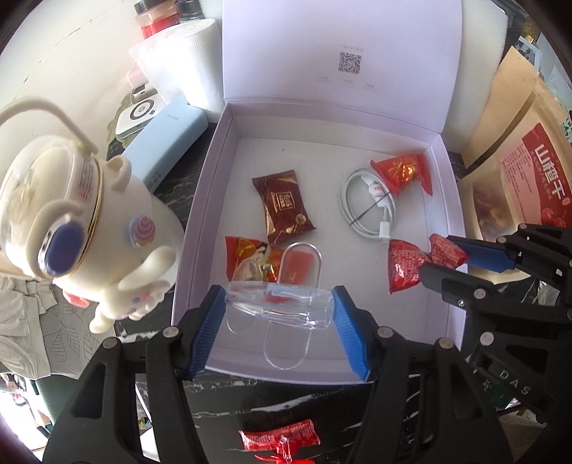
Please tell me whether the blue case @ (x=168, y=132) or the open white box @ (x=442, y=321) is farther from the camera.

the blue case

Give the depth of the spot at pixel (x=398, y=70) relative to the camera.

~5.1 inches

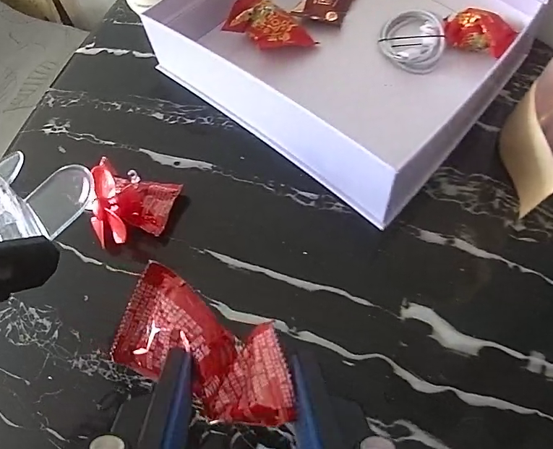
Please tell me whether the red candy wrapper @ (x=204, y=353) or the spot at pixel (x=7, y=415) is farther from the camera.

the spot at pixel (x=7, y=415)

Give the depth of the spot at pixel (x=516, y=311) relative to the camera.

~8.9 inches

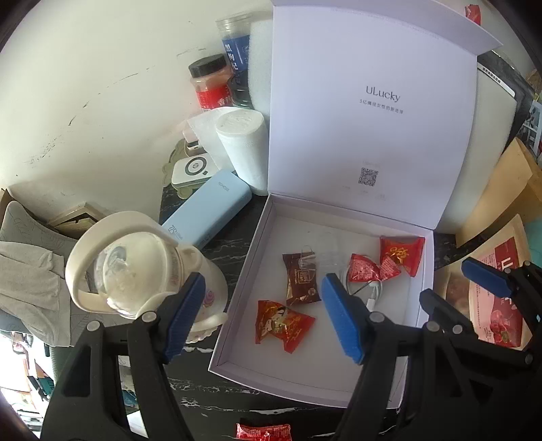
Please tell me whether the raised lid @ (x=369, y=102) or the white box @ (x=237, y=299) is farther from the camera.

the white box

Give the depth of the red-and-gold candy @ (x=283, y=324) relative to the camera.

~7.9 inches

